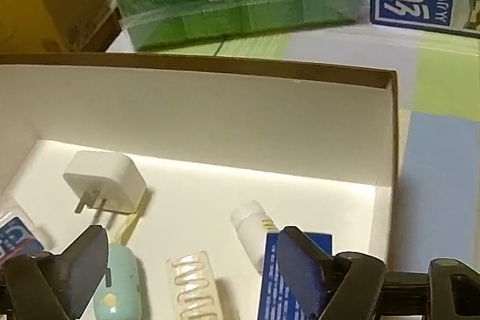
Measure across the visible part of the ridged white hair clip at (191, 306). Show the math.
Actual span ≈ 2.8 cm
Edge pixels: (174, 309), (220, 302)
Apparent span = √((220 − 174)² + (309 − 302)²) = 47 px
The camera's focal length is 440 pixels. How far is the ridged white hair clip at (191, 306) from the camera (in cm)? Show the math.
Distance = focal length × actual span / apparent span = 440 × 2.8 / 47 = 26.2 cm
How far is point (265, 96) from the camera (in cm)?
29.5
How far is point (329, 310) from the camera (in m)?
0.072
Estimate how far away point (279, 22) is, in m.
0.470
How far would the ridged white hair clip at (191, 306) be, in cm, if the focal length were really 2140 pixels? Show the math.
Distance = focal length × actual span / apparent span = 2140 × 2.8 / 47 = 127.5 cm
